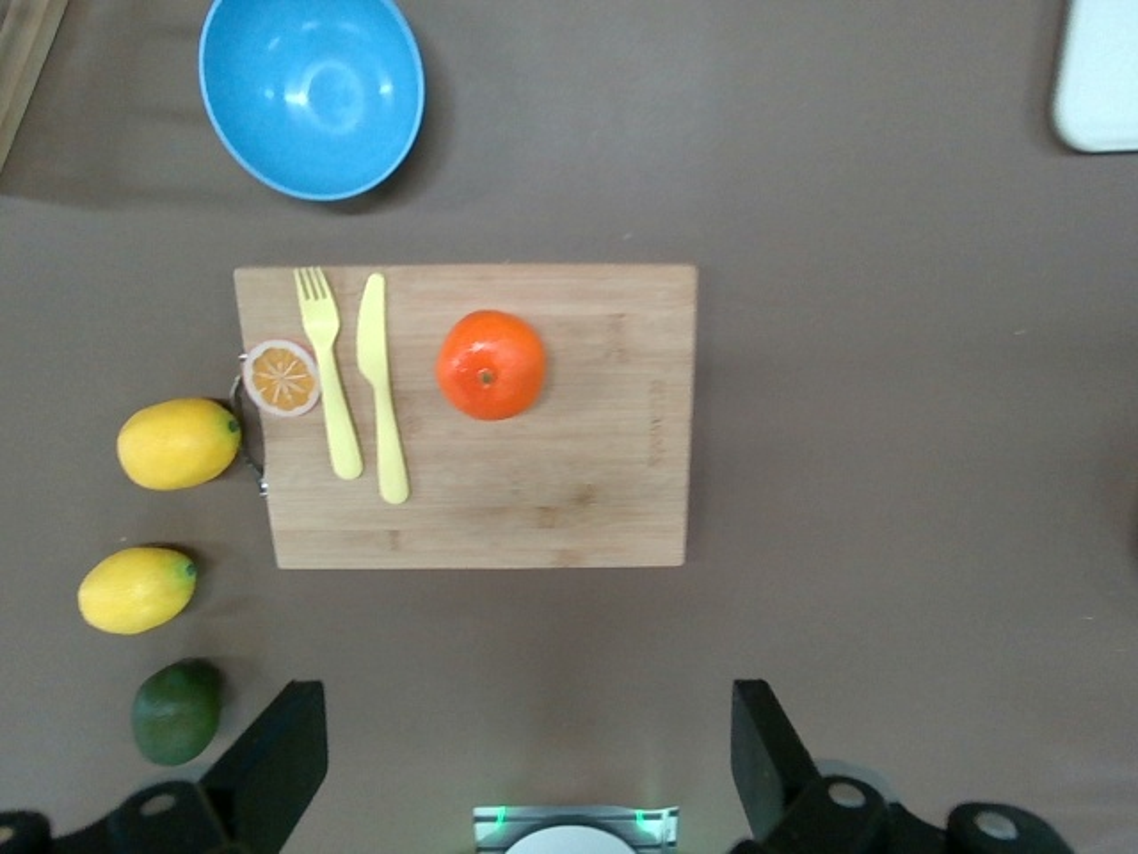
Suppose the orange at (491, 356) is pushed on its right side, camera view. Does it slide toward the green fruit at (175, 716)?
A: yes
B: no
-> A: yes
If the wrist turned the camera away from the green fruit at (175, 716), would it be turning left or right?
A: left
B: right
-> B: right
